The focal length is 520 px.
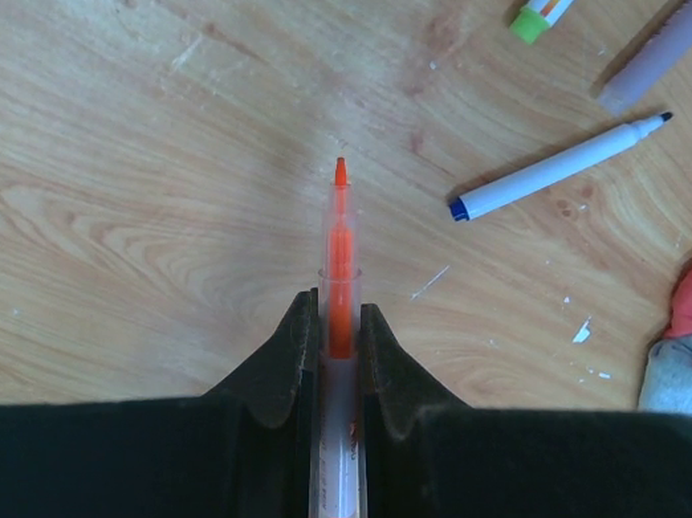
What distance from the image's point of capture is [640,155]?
0.659ft

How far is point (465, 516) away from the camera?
0.031 metres

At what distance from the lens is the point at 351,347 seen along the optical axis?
4.79 inches

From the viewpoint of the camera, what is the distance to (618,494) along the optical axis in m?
0.031

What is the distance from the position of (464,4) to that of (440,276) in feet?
0.351

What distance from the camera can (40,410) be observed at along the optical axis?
0.035 metres

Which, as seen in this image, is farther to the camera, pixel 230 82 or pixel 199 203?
pixel 199 203

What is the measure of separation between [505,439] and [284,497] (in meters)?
0.045

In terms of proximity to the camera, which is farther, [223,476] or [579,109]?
[579,109]

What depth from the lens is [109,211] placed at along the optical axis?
178 millimetres

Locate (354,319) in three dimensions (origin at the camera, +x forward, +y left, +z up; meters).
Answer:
(0.124, -0.002, -0.014)

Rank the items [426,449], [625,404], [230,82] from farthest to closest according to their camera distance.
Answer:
1. [625,404]
2. [230,82]
3. [426,449]

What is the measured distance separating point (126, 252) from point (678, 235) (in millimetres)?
232

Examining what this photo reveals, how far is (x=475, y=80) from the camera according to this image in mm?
172

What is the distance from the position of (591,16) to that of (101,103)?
159mm

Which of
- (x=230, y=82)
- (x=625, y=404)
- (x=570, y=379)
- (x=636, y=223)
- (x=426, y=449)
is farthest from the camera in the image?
(x=625, y=404)

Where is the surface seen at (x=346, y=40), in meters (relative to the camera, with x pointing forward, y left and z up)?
(0.157, 0.000, 0.067)

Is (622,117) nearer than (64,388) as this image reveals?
Yes

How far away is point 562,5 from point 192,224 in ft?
0.461

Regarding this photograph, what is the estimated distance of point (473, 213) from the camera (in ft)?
0.634

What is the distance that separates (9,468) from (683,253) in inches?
10.65

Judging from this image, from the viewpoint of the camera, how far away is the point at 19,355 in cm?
20.9

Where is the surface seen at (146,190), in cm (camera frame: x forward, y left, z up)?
(17.6, 6.8, 2.4)
